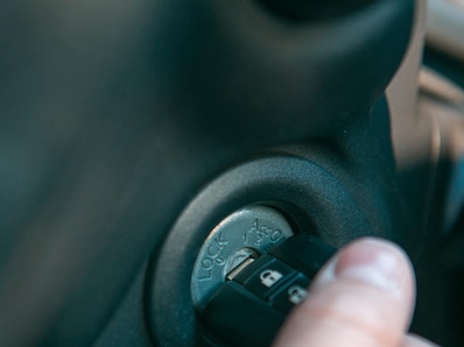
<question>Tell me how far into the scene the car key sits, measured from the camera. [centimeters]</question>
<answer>29.6 centimetres</answer>
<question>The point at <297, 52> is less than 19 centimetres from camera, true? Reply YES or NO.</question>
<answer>NO</answer>
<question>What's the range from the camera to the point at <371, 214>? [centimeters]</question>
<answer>33.9 centimetres</answer>
